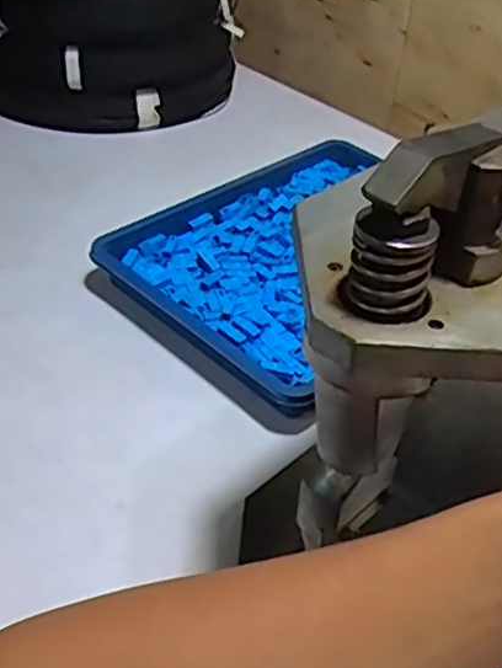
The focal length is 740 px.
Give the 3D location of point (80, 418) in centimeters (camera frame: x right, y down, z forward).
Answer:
(-11.5, 5.8, 51.4)

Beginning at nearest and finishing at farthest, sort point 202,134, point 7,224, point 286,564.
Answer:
point 286,564 → point 7,224 → point 202,134

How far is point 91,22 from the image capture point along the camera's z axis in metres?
0.739

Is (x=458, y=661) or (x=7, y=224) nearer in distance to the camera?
(x=458, y=661)

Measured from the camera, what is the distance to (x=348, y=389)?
0.274 metres

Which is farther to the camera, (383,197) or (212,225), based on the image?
(212,225)

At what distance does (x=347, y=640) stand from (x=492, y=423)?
0.167 m

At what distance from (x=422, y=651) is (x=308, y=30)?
37.62 inches

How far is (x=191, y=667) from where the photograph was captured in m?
0.264

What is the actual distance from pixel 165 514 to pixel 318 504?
15.7 cm

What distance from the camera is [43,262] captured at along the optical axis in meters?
0.669

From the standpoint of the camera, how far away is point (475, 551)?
243 millimetres

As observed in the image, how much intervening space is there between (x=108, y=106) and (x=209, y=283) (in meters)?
0.298

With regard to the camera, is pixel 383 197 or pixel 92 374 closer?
pixel 383 197

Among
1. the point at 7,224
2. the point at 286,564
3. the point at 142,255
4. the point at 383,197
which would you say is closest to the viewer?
the point at 383,197

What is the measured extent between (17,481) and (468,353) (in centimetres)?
32.3

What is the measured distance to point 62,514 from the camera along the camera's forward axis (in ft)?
1.495

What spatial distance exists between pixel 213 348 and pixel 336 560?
29.8 cm

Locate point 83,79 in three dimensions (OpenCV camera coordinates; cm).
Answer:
(-17.0, -26.0, 78.1)

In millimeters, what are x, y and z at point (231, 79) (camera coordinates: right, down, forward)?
(-22, -306, 906)

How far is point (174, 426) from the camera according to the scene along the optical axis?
0.515 meters

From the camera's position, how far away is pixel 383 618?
0.253m

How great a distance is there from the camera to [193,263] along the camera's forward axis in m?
0.636
